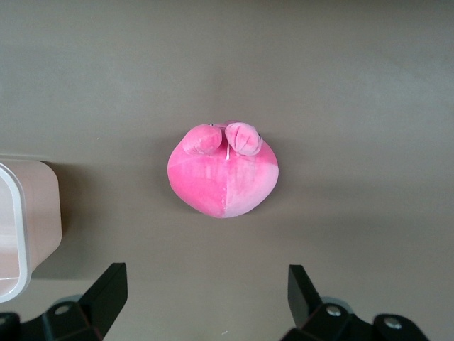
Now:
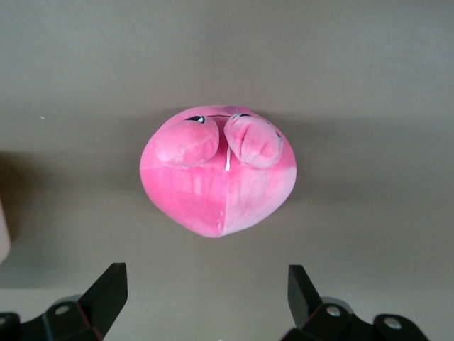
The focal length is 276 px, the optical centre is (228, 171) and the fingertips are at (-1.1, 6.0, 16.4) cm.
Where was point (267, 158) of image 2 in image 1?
[251, 146]
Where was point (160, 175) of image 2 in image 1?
[183, 167]
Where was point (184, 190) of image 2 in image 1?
[199, 175]
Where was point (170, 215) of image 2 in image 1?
[188, 199]
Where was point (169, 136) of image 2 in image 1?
[191, 132]
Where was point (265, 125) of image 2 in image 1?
[250, 126]
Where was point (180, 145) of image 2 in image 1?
[199, 136]
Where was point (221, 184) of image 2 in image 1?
[223, 169]
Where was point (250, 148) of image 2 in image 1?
[240, 140]
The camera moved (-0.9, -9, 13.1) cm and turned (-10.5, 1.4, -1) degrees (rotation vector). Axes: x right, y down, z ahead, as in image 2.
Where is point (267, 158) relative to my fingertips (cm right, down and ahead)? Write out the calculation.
Match in image 1: (251, 146)
Lens distortion: small
With the camera's turn undone = (251, 146) rotated by (10.5, -1.4, 1) degrees = (246, 94)
Shift in y = 94 - 158 = -64 px
Pixels from centre = 94 - 171 = -77 px
Depth = (focal length × move down - pixels from centre × move ahead) / shift = (276 × (-9) - (-77) × 13.1) / (-64) = (-2484 - (-1008.7)) / (-64) = -1475.3 / (-64) = 23.1 cm
Right of the camera = (x - centre x) × depth / focal length = (267 - 228) × 23.1 / 276 = 3.3 cm
Down from the camera = (y - centre y) × depth / focal length = (158 - 171) × 23.1 / 276 = -1.1 cm
From the fingertips = (right, down, depth) - fingertips = (3.3, -1.1, 23.1) - (-1.1, 6.0, 16.4) = (4.4, -7.1, 6.7) cm
Would the fingertips close on that exact spot? no
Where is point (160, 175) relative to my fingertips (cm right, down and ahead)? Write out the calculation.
Match in image 1: (183, 167)
Lens distortion: small
With the camera's turn undone = (183, 167) rotated by (10.5, -1.4, 1) degrees = (176, 115)
Shift in y = 115 - 175 = -60 px
Pixels from centre = 115 - 171 = -56 px
Depth = (focal length × move down - pixels from centre × move ahead) / shift = (276 × (-9) - (-56) × 13.1) / (-60) = (-2484 - (-733.6)) / (-60) = -1750.4 / (-60) = 29.2 cm
Right of the camera = (x - centre x) × depth / focal length = (160 - 228) × 29.2 / 276 = -7.2 cm
Down from the camera = (y - centre y) × depth / focal length = (175 - 171) × 29.2 / 276 = 0.4 cm
From the fingertips = (right, down, depth) - fingertips = (-7.2, 0.4, 29.2) - (-1.1, 6.0, 16.4) = (-6.1, -5.6, 12.8) cm
Would the fingertips close on that exact spot? no
